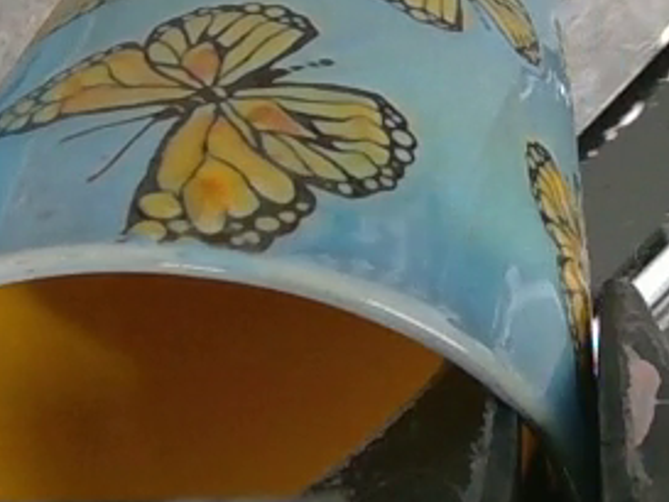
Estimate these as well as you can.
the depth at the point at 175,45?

12.3 centimeters

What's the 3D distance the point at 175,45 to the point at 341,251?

3.8 centimeters

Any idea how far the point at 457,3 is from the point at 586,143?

20.5 centimeters

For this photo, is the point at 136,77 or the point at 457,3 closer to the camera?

the point at 136,77

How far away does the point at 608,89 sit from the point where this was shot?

32.5 centimeters

